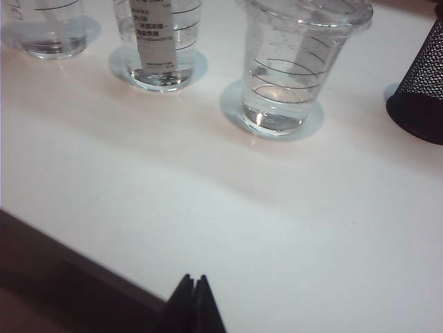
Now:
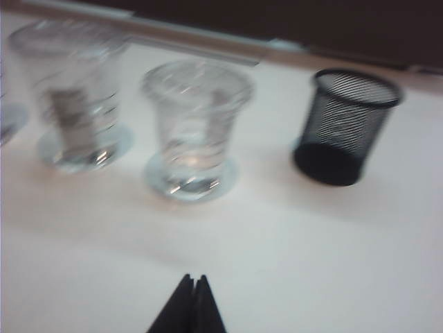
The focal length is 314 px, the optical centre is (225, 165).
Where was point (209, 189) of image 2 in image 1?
[292, 127]
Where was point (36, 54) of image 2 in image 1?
out of view
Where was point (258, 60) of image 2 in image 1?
out of view
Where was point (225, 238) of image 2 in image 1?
[307, 184]
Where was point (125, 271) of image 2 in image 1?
[199, 202]
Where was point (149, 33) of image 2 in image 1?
out of view
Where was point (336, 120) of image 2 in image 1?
out of view
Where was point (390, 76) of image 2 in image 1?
out of view
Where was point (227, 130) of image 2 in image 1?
[331, 58]
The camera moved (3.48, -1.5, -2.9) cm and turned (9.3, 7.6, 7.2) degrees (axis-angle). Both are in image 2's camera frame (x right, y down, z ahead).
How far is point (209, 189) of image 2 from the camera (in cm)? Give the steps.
In image 1: (292, 127)
Lens distortion: small
With the camera's turn undone = (292, 127) rotated by (-9.3, -7.6, -7.2) degrees = (247, 173)
Disparity in x = 247 - 209 = 38 px
Pixels from centre = 247 - 225 = 22 px
Depth = (focal length · move right - pixels from centre · move ahead) / disparity = (314 · 3.48 - 22 · (-2.9)) / 38 = (1092.72 - (-63.8)) / 38 = 1156.52 / 38 = 30.4 cm
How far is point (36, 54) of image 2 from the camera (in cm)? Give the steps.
In image 1: out of view, so can't triangulate
Depth by eye ≈ 24.8 cm
